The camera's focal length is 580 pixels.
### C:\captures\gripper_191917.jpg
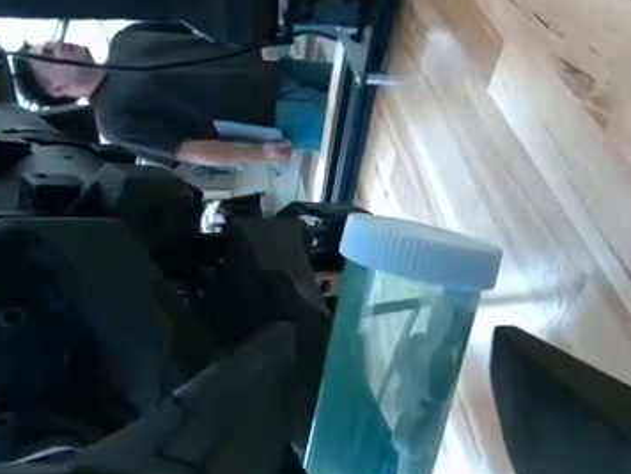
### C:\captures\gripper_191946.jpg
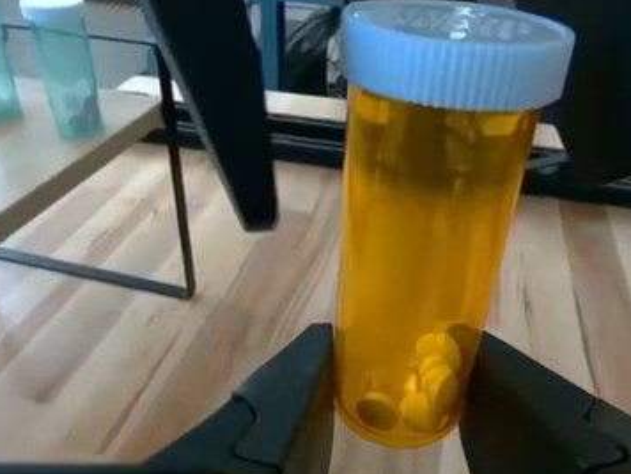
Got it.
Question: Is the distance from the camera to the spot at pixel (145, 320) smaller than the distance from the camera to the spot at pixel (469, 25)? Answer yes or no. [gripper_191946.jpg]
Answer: No.

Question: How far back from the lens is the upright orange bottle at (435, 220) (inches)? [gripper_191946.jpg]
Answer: 2.9

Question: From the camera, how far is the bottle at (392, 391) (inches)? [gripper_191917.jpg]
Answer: 4.0

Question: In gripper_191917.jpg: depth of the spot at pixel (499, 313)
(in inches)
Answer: 13.3

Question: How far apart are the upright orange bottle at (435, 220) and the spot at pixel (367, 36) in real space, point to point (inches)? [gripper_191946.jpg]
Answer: 1.0

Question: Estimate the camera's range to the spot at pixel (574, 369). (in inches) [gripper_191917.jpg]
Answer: 3.3

